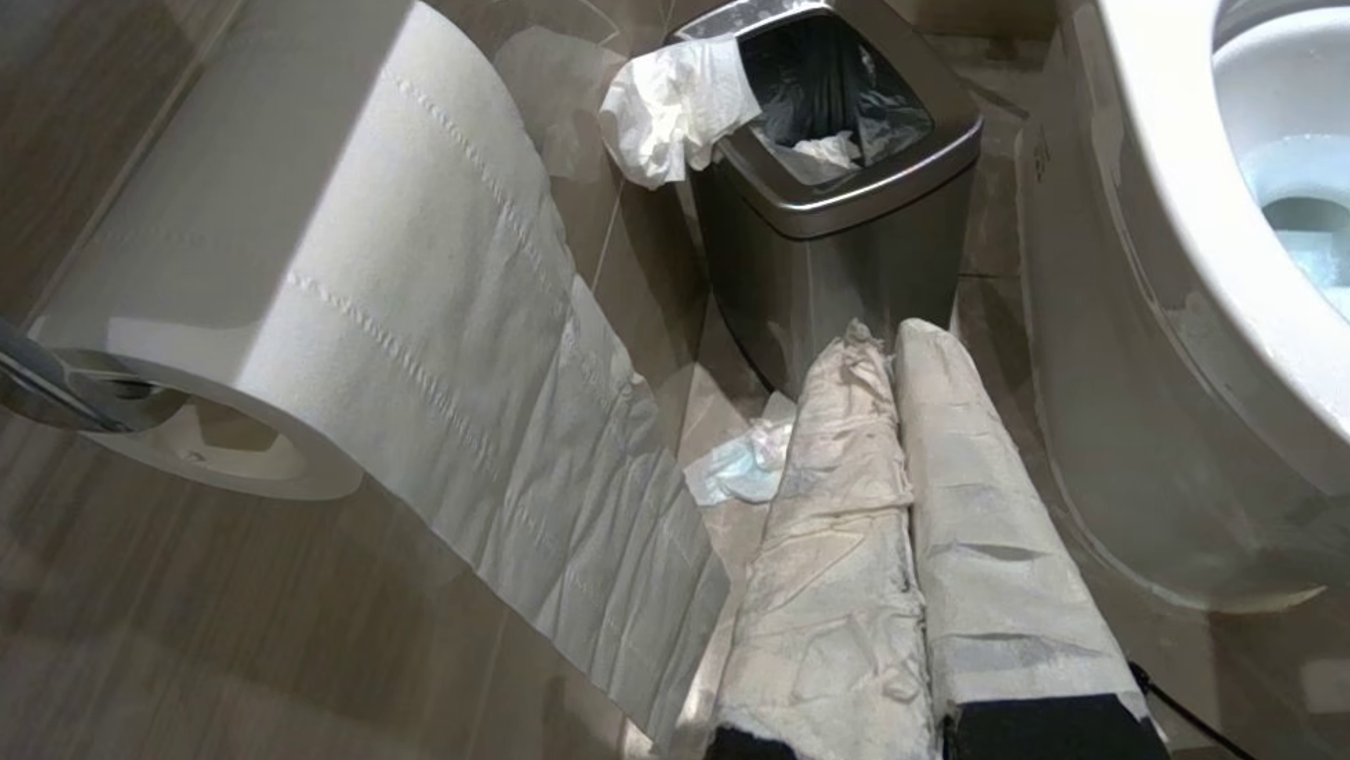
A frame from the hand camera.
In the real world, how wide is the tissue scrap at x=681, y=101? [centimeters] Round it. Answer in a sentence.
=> The width across the tissue scrap at x=681, y=101 works out to 11 cm.
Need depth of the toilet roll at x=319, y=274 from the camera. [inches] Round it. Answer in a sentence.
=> The toilet roll at x=319, y=274 has a depth from the camera of 7 in.
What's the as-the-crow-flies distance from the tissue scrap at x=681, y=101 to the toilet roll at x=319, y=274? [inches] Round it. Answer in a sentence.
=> Measured point to point, the tissue scrap at x=681, y=101 and the toilet roll at x=319, y=274 are 20 in apart.
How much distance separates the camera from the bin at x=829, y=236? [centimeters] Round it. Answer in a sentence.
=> In this image, the depth of the bin at x=829, y=236 is roughly 63 cm.
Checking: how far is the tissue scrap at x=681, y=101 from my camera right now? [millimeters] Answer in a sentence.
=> The range from the camera to the tissue scrap at x=681, y=101 is 645 mm.
